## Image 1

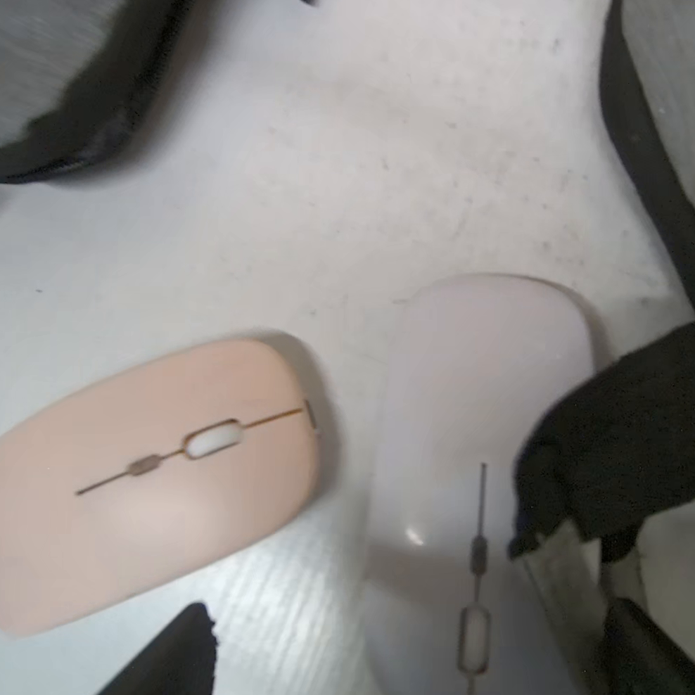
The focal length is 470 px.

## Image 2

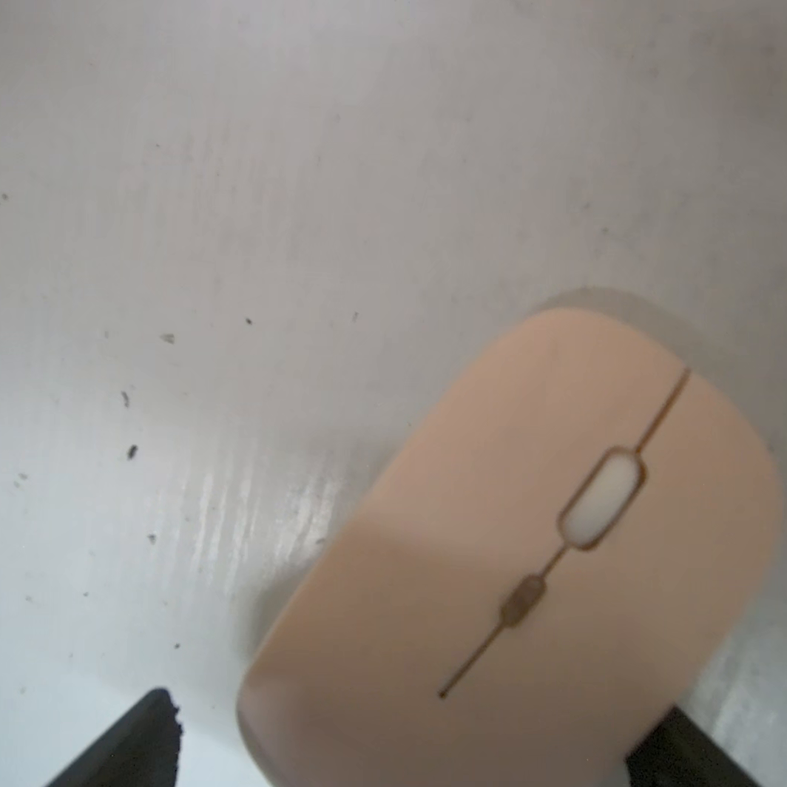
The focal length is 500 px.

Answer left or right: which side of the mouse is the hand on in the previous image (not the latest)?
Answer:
right
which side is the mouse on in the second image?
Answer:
right
